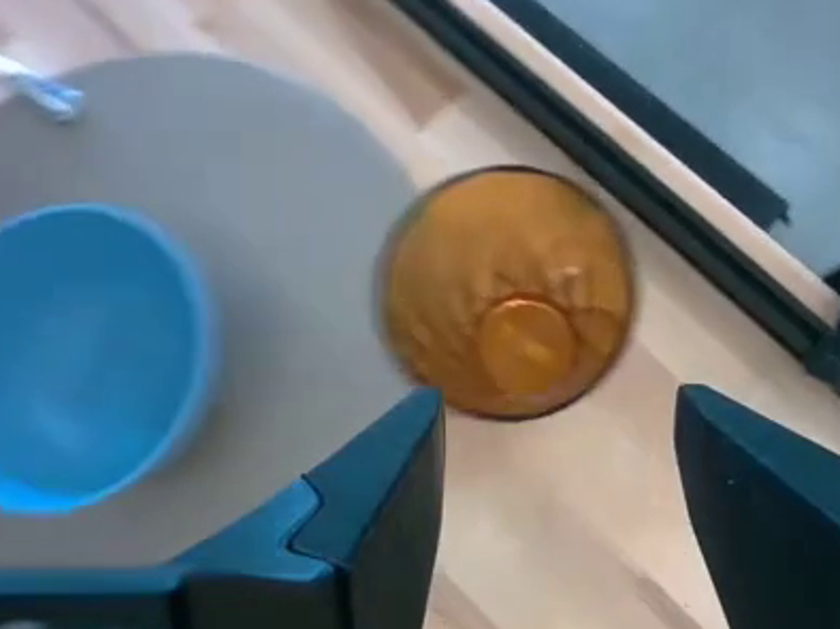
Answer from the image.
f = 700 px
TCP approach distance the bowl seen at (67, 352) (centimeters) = 26
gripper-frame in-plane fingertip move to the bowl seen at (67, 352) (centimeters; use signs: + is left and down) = 26, 11
